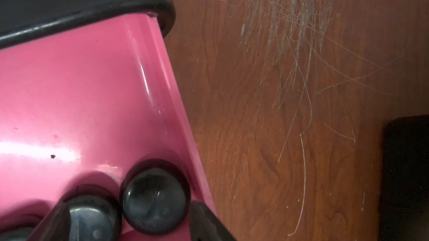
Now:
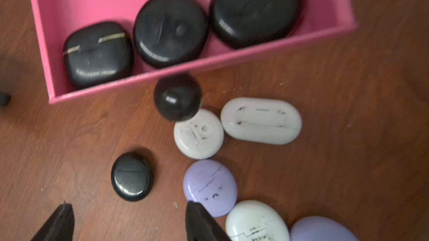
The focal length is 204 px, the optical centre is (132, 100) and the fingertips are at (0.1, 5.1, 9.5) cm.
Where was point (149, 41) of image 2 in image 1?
out of view
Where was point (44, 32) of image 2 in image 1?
out of view
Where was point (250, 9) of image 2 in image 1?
[152, 211]
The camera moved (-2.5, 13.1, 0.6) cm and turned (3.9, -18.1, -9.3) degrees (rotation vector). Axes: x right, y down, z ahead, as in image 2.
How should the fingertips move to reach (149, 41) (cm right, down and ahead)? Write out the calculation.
Match in image 1: out of view, so can't triangulate
Depth by eye ~ 13.1 cm
Right of the camera ~ 1.1 cm
Down from the camera ~ -3.5 cm
From the fingertips = (right, down, depth) - fingertips = (1.1, -3.5, 13.1) - (0.1, 5.1, 9.5) = (1.0, -8.6, 3.6) cm
Between the fingers? no
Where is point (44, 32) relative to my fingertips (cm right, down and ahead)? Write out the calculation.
Match in image 1: out of view, so can't triangulate
Depth by eye ~ 14.5 cm
Right of the camera ~ -6.2 cm
Down from the camera ~ -4.5 cm
From the fingertips = (right, down, depth) - fingertips = (-6.2, -4.5, 14.5) - (0.1, 5.1, 9.5) = (-6.3, -9.6, 5.0) cm
Between the fingers? no
